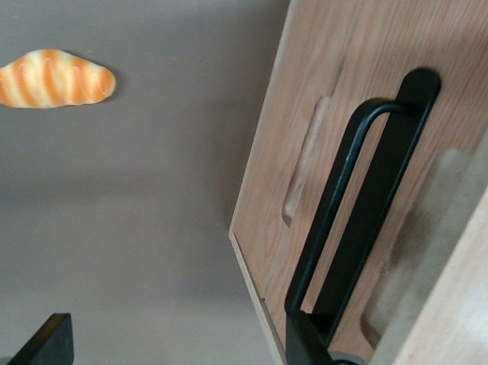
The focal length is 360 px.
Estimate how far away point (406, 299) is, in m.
0.191
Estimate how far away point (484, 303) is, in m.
0.184
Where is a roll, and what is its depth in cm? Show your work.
Pixel: (50, 79)
Opposite edges: (50, 49), (50, 108)
Size in the image = 108 − 49 = 59 px
Actual size ≈ 6.3 cm
Distance = focal length × actual size / size in the image = 360 × 6.3 / 59 = 38.4 cm
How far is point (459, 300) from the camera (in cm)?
18.1
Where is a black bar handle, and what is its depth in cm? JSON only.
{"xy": [361, 207], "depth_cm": 24.2}
